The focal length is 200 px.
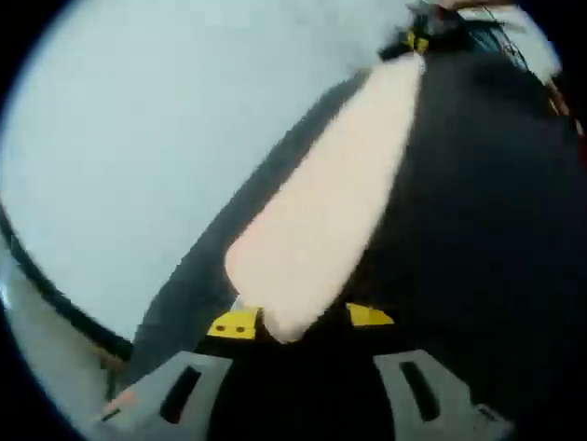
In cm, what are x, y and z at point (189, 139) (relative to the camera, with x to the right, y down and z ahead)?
(-27.1, -21.0, 43.1)

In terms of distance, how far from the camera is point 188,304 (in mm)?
281

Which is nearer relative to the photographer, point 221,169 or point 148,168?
point 148,168

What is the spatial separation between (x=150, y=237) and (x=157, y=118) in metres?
0.303

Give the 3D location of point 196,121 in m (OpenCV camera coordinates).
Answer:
(-0.259, -0.261, 0.430)

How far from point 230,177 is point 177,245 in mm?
237

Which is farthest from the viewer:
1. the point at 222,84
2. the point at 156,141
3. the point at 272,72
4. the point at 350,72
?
the point at 350,72

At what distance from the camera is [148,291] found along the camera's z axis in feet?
1.347

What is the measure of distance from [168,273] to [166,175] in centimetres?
25.8

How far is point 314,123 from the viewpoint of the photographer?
0.480 metres

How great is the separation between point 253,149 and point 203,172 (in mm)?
165

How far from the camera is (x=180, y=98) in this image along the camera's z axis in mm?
385

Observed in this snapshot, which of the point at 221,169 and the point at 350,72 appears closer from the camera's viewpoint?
the point at 221,169

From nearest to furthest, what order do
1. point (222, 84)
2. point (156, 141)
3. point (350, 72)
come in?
point (156, 141)
point (222, 84)
point (350, 72)

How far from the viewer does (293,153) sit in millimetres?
423

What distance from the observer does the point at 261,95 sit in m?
0.524

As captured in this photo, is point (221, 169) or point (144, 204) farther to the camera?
point (221, 169)

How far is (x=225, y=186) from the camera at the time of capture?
516 mm

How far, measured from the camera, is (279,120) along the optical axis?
0.579 meters

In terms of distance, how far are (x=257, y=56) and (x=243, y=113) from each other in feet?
0.763

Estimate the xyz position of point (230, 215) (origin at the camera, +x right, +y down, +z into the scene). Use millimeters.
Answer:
(-138, -10, 418)

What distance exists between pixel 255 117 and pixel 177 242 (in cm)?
42.0

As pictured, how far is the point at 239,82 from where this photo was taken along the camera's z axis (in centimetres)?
47.3
